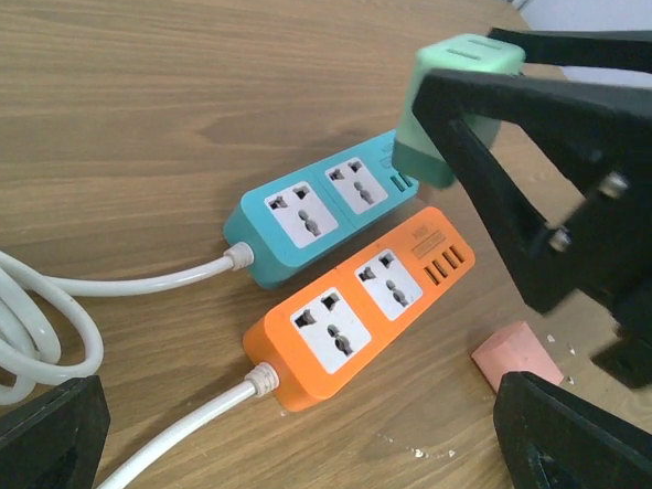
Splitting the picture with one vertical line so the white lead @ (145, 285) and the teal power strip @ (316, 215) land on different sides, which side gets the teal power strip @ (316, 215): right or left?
right

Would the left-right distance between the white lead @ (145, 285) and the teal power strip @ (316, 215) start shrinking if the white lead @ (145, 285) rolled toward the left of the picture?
no

